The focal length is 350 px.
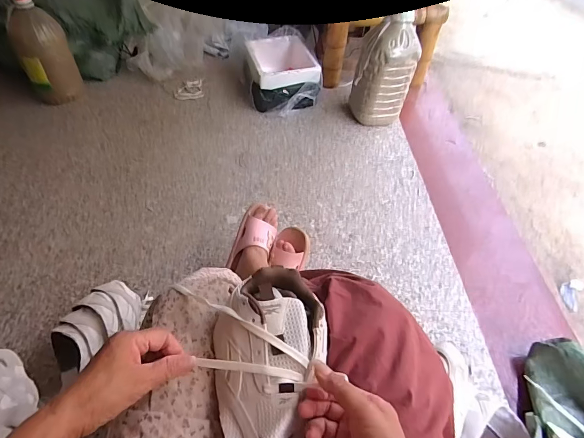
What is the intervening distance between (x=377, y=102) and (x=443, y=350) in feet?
3.055

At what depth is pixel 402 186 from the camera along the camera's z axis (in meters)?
1.213

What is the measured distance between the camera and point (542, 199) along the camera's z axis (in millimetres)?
1263

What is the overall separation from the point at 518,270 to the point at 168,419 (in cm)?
99.5

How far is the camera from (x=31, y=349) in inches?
29.54

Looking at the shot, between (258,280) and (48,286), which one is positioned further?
(48,286)

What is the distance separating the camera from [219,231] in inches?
40.31

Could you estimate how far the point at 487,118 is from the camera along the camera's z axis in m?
1.577

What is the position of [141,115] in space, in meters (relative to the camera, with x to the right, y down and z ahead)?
(-0.613, -0.419, 1.381)

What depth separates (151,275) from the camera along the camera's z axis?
91.8 cm

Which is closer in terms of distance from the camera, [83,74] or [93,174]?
[93,174]

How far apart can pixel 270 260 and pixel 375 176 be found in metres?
0.591

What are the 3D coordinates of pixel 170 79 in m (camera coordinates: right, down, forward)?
(-0.552, -0.627, 1.549)

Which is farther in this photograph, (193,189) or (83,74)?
(83,74)

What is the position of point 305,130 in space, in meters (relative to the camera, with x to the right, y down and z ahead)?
(0.046, -0.344, 1.386)

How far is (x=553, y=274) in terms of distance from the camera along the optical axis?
1049mm

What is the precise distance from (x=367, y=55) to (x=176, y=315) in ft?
3.847

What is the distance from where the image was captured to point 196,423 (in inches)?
14.01

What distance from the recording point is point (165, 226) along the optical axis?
3.361 feet

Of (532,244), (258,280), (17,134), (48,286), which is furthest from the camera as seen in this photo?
(17,134)

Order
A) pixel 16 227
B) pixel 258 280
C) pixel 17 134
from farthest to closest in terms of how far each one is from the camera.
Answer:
pixel 17 134 → pixel 16 227 → pixel 258 280

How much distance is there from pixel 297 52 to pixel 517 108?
3.222ft

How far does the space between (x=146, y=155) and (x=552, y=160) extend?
1.520 metres
